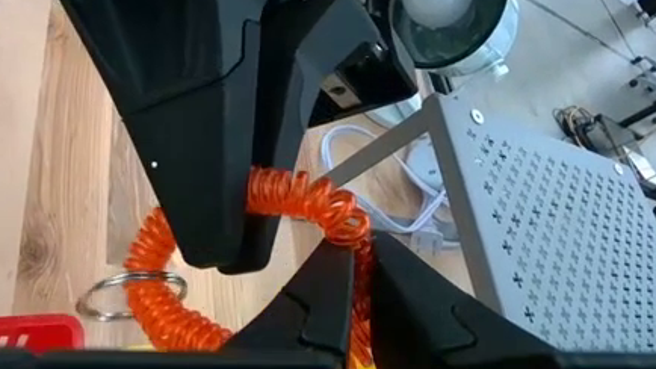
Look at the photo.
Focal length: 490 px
The coil at (342, 218) has a depth from the camera of 0.098 meters.
The scene depth at the point at (118, 336) is 0.263 meters.
Measured from the camera, the point at (640, 333) is 0.285 meters away.
From the point at (139, 201) to the coil at (342, 218) it is 0.238 meters.
In this image, the depth of the point at (513, 330) is roughly 0.065 meters.
Of the point at (83, 29) and the point at (529, 179), the shallower in depth is the point at (83, 29).
The point at (498, 59) is at a depth of 0.411 meters.
In this image, the depth of the point at (139, 201) is roughly 0.303 meters.
